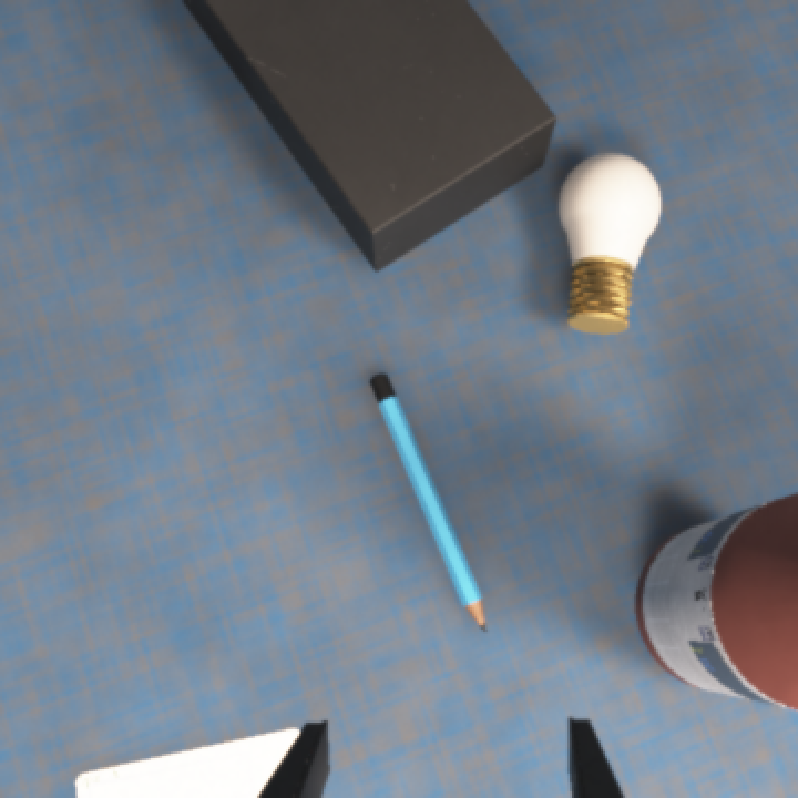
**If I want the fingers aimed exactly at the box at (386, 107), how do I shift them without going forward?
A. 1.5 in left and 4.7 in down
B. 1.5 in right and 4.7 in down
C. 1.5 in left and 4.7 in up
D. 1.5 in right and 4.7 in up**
C. 1.5 in left and 4.7 in up

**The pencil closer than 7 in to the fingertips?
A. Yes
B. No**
B. No

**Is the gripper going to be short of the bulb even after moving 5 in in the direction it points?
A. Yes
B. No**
A. Yes

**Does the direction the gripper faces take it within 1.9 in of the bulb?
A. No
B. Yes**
A. No

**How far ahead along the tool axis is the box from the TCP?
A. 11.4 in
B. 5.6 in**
A. 11.4 in

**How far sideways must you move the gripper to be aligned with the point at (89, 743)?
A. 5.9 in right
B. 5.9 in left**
B. 5.9 in left

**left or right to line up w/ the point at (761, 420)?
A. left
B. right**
B. right

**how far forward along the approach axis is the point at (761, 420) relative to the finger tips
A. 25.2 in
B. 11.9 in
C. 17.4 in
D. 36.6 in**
B. 11.9 in

